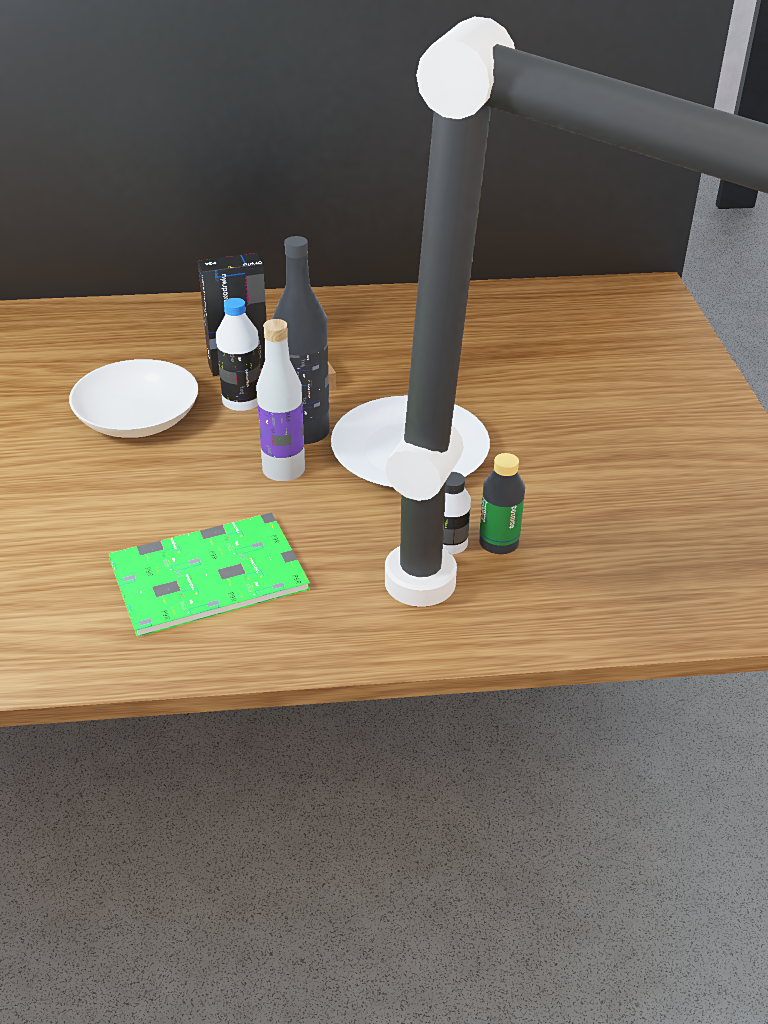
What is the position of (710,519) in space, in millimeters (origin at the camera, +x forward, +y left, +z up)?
(1543, -439, -10)

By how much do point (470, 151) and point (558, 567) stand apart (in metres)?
0.593

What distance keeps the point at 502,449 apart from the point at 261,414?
359 mm

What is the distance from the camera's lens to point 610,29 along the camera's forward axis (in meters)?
1.806

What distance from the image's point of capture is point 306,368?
158.8cm

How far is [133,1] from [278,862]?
1.403 metres

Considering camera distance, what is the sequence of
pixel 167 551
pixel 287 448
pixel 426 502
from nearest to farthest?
pixel 426 502
pixel 167 551
pixel 287 448

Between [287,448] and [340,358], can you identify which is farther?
[340,358]

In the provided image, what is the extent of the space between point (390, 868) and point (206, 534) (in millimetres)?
794

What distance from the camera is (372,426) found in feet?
5.552

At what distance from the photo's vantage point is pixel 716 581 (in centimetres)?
144.8

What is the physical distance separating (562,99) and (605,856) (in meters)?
1.409

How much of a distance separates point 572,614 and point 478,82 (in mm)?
658

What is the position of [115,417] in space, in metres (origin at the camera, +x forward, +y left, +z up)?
(1.711, 0.400, 0.141)

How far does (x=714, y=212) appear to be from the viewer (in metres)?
4.020

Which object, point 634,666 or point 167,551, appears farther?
point 167,551

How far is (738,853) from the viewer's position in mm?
2003

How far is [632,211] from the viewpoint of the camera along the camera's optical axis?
6.586ft

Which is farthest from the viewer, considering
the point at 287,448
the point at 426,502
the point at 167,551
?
the point at 287,448

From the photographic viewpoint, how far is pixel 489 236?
79.11 inches

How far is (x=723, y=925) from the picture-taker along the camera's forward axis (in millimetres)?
1896

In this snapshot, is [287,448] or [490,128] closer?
[287,448]

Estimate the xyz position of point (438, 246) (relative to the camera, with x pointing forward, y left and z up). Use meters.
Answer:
(1.117, -0.053, 0.258)
